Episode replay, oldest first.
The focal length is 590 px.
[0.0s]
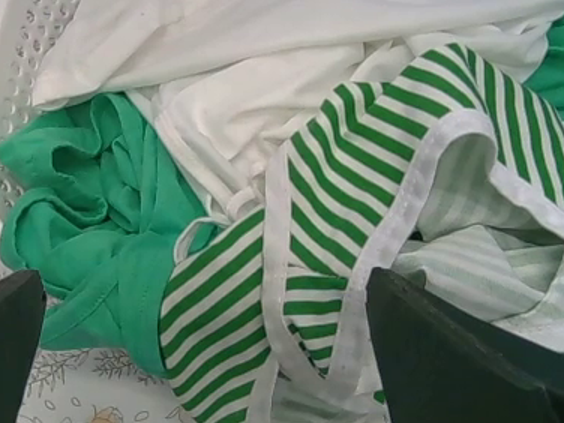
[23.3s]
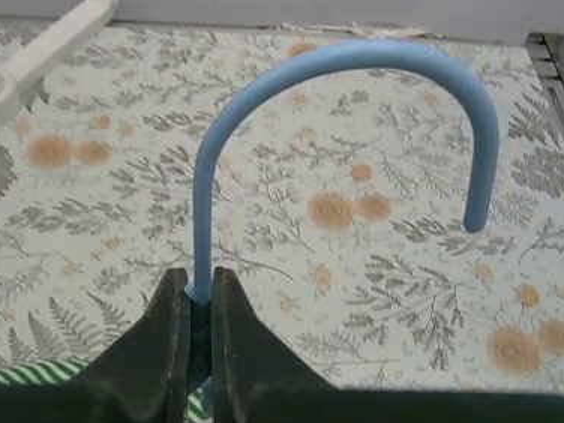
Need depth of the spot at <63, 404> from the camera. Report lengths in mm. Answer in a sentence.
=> In this image, the depth of the spot at <63, 404> is roughly 33mm.
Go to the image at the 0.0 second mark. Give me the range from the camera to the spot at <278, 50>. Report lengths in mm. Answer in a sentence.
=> The distance from the camera to the spot at <278, 50> is 294mm.
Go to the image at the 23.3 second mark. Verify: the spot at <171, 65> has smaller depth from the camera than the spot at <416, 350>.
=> no
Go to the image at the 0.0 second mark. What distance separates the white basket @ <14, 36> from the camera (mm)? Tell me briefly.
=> The white basket @ <14, 36> appears at a camera distance of 310mm.
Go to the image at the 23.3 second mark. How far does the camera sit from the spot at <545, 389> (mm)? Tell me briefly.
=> The spot at <545, 389> appears at a camera distance of 469mm.
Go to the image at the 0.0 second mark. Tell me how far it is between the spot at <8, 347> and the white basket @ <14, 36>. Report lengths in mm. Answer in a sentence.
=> The straight-line distance between the spot at <8, 347> and the white basket @ <14, 36> is 248mm.
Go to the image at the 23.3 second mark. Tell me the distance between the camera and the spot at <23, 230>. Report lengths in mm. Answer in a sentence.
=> Looking through the camera, the spot at <23, 230> is about 475mm away.
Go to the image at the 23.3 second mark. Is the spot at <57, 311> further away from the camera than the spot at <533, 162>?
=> no
